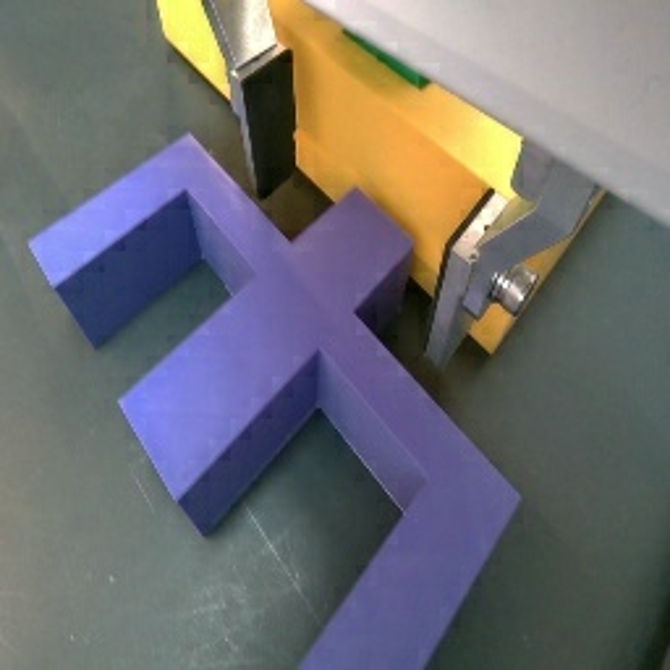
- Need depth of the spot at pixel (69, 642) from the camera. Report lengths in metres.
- The depth of the spot at pixel (69, 642) is 0.12 m.
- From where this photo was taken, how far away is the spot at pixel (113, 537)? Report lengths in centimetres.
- Looking through the camera, the spot at pixel (113, 537) is about 13 cm away.
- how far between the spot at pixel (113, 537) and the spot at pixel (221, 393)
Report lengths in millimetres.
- As the crow flies, the spot at pixel (113, 537) to the spot at pixel (221, 393) is 53 mm.
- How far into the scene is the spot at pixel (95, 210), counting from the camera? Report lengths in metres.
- The camera is separated from the spot at pixel (95, 210) by 0.15 m.
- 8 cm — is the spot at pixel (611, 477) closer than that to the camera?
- No.
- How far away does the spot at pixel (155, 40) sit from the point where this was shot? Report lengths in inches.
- From where the picture was taken, the spot at pixel (155, 40) is about 10 in away.
